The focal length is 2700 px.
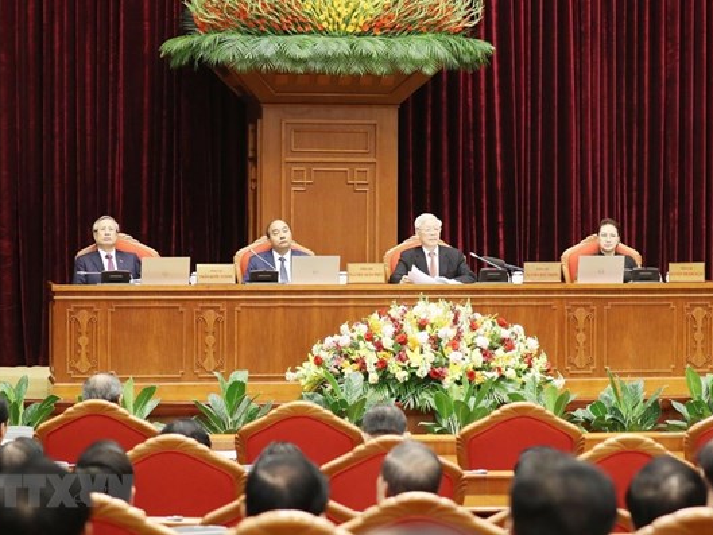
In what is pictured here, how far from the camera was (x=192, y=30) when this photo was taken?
2142 centimetres

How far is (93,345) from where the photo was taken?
641 inches

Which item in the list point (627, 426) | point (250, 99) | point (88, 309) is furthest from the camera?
point (250, 99)

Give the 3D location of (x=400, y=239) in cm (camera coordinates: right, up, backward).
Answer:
(39, 25, -2348)

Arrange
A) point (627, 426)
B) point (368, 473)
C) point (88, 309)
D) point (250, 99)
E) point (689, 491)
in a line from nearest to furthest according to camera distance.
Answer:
point (689, 491), point (368, 473), point (627, 426), point (88, 309), point (250, 99)

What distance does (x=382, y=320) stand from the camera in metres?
13.6

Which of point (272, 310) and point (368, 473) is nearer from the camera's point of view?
point (368, 473)

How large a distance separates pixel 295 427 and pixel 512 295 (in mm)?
7778

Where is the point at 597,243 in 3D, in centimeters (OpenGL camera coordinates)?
(175, 18, -1959)

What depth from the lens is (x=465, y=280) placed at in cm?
1800

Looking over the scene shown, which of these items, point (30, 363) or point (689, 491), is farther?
point (30, 363)

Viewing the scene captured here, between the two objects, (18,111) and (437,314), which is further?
(18,111)

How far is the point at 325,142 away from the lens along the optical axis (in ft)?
67.2

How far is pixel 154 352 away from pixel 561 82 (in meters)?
7.82

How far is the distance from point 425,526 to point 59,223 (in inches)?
664

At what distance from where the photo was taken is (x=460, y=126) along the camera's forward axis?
23.1m

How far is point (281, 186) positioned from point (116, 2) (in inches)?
105

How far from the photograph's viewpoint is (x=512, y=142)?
914 inches

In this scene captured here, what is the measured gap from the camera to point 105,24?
72.3 feet

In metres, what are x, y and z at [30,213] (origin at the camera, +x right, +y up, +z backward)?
(-2.67, 0.44, -22.09)

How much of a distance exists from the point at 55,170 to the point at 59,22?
1203 mm

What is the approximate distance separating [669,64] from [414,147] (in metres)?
2.36

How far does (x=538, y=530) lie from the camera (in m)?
4.68
